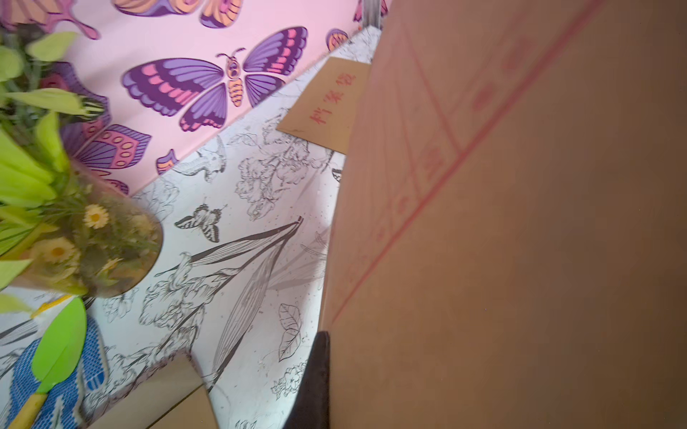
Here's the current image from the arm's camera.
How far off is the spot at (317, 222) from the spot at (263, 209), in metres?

Approximately 0.099 m.

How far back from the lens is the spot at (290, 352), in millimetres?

Estimated at 318 mm.

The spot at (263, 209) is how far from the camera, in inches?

I'd estimate 16.4 in.

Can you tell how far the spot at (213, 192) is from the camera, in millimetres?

444 mm, roughly.

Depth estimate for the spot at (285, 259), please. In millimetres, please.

It's roughly 374 mm from the lens.

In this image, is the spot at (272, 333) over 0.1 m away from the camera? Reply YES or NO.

YES

